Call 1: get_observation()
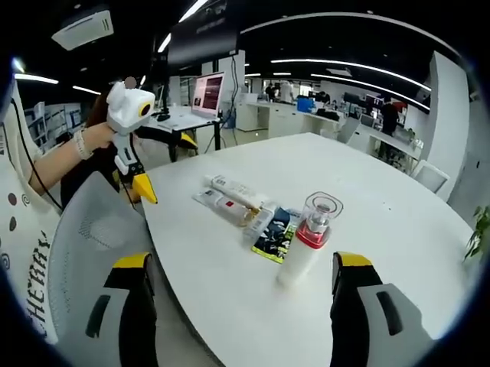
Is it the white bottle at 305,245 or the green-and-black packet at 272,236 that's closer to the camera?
the white bottle

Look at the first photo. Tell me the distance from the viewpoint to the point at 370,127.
approx. 2.72 metres

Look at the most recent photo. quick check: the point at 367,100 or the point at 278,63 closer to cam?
the point at 367,100

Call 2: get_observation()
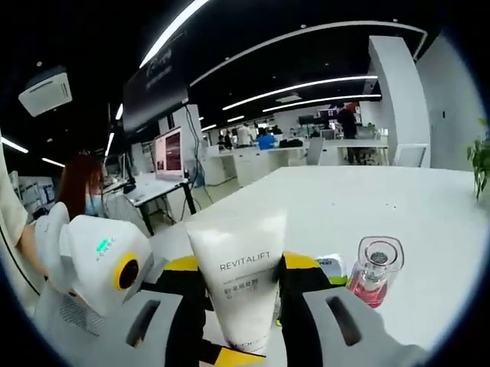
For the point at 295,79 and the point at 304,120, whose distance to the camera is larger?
the point at 304,120

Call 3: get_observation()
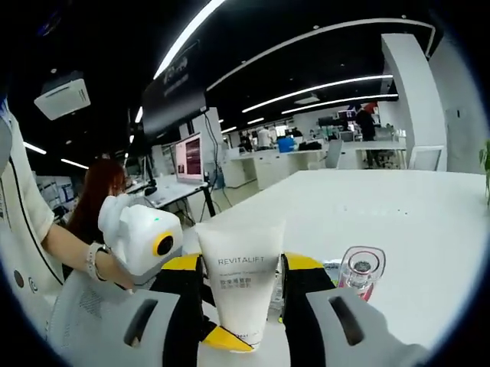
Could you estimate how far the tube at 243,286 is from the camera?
approx. 0.10 metres

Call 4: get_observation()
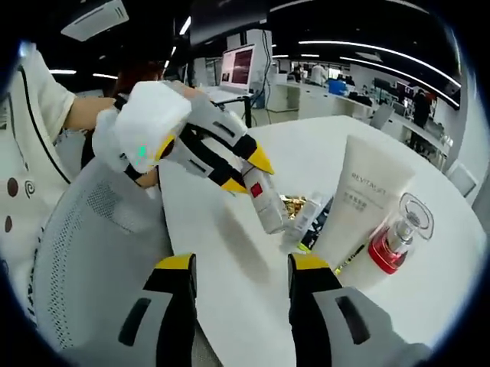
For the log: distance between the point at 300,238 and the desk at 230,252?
approx. 0.11 metres

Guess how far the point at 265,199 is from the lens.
approx. 0.18 metres

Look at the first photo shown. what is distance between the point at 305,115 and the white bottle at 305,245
approx. 2.63 metres

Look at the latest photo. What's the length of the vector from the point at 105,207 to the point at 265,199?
approx. 0.25 metres

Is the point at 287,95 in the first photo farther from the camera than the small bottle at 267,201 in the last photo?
yes

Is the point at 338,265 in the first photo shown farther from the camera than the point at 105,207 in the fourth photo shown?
no

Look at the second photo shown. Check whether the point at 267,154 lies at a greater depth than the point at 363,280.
yes

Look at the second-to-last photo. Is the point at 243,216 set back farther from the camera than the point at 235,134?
no

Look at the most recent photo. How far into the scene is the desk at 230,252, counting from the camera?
approx. 0.23 metres

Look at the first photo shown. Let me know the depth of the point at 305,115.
approx. 2.32 metres

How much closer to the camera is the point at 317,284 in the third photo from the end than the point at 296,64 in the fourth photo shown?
3.86 metres

